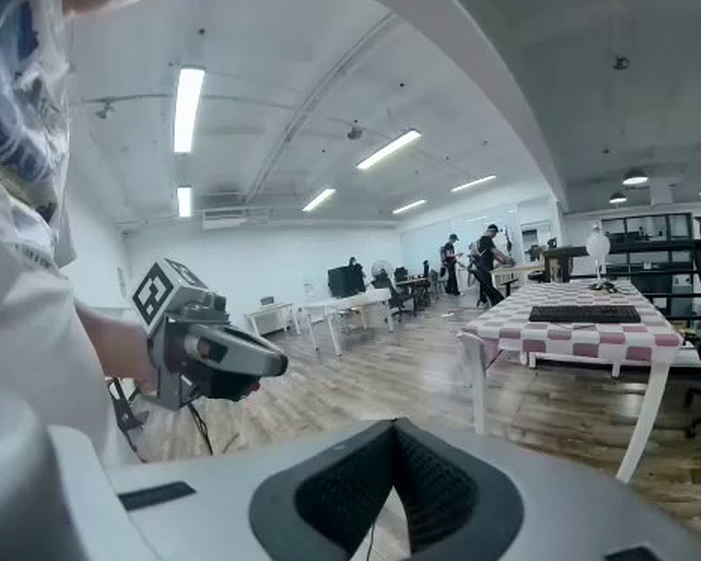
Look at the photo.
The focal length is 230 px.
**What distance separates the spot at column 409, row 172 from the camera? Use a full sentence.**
From where the picture was taken, the spot at column 409, row 172 is about 5.87 m away.

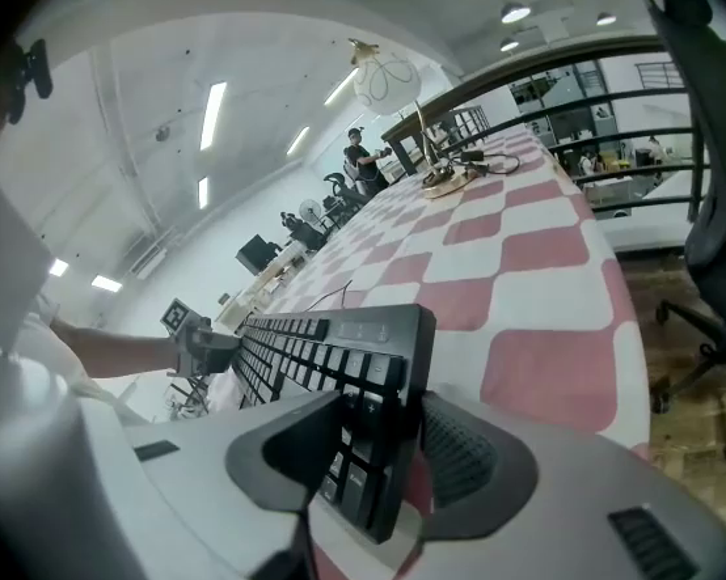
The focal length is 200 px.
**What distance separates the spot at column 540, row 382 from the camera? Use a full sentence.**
From where the picture was taken, the spot at column 540, row 382 is about 0.09 m away.

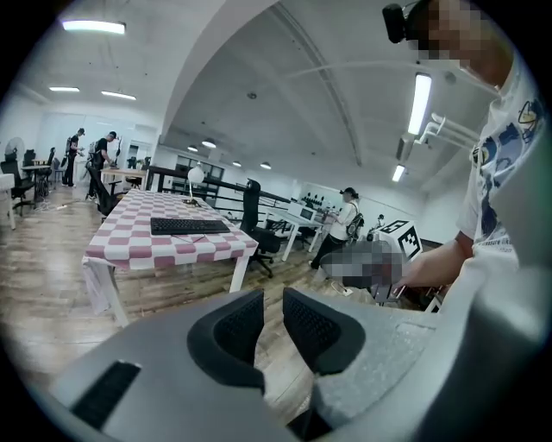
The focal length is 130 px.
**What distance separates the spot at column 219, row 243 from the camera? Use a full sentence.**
From where the picture was taken, the spot at column 219, row 243 is about 0.63 m away.

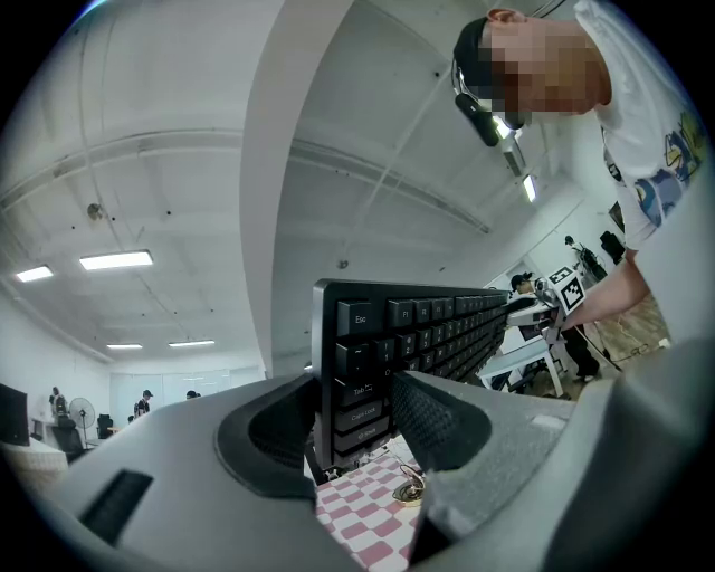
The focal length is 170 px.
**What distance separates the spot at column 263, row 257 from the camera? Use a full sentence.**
From where the picture was taken, the spot at column 263, row 257 is about 1.12 m away.

